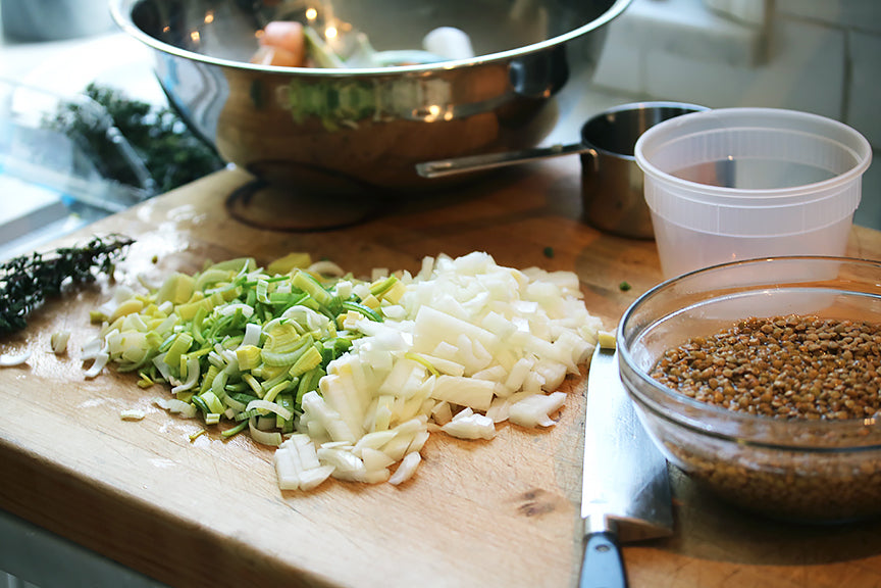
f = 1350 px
**Question:** What would the stainless steel handle near (496,159) measure tip to tip?
A) 9.7 centimetres B) 3.2 centimetres C) 5.5 centimetres
**Answer:** A)

**Question:** For this image, determine the depth of the stainless steel handle near (496,159).
A) 131.7 centimetres B) 74.4 centimetres C) 233.0 centimetres
**Answer:** B)

**Question:** How long would a straight line from the stainless steel handle near (496,159) to the metal measuring cup near (598,165) be?
A) 3.1 centimetres B) 10.1 centimetres C) 5.6 centimetres D) 18.3 centimetres
**Answer:** C)

